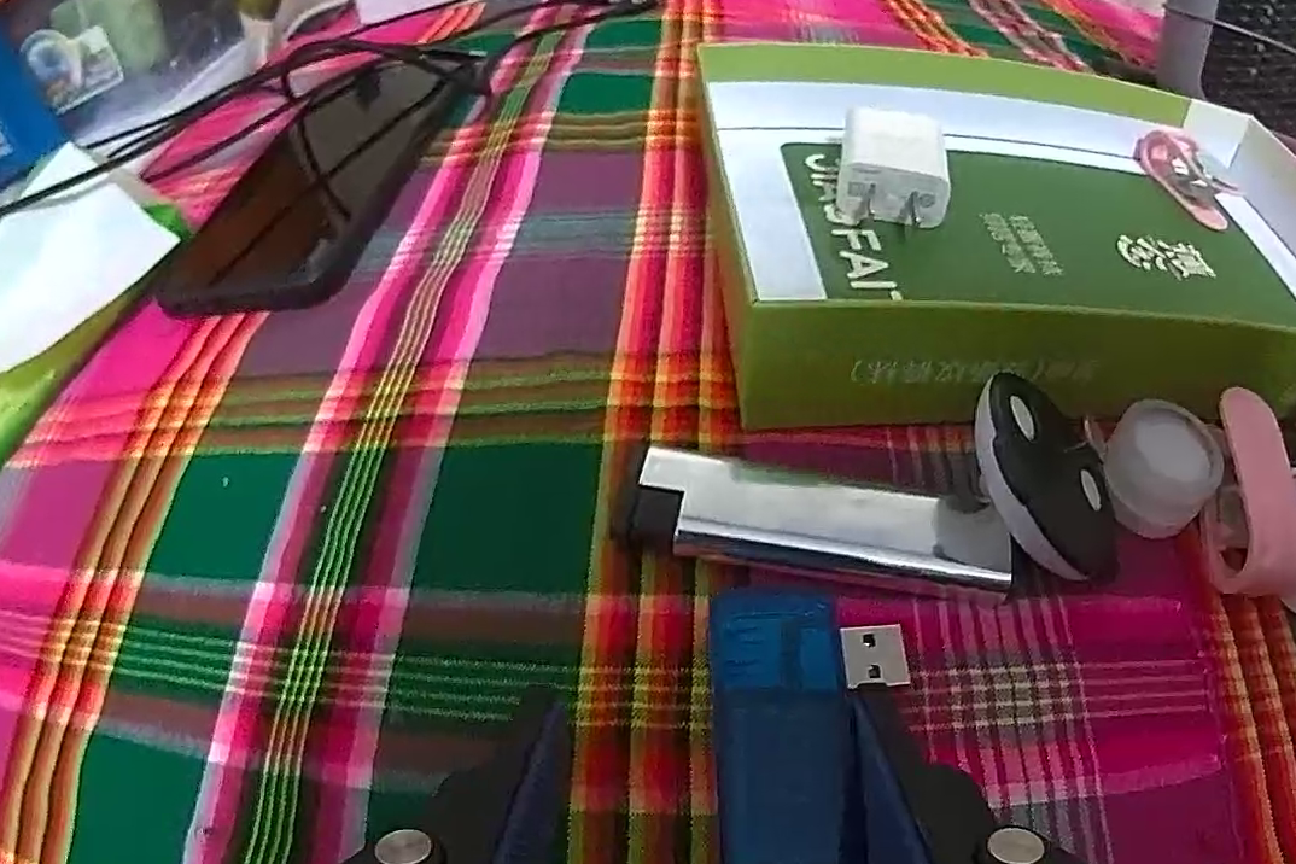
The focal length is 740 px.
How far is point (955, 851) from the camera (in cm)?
7.5
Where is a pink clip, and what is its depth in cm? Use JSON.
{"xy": [1255, 518], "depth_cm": 12.3}
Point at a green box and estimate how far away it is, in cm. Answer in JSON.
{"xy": [1067, 273], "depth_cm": 19.4}
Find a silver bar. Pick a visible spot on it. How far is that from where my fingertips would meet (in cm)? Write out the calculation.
Where the fingertips would meet: pixel (699, 707), depth ≈ 13.1 cm
Silver bar: pixel (746, 513), depth ≈ 13.8 cm
Ahead = object depth − fingertip depth = 13.8 − 13.1 = 0.7 cm
Right of the fingertips ≈ 0.9 cm
Down from the fingertips ≈ -3.5 cm
Total distance = √(ahead² + right² + down²) = √(0.7² + 0.9² + (-3.5)²) = 3.7 cm
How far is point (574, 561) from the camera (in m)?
0.14
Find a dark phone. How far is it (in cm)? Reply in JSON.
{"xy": [290, 229], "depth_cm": 20.2}
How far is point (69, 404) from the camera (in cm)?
17.5
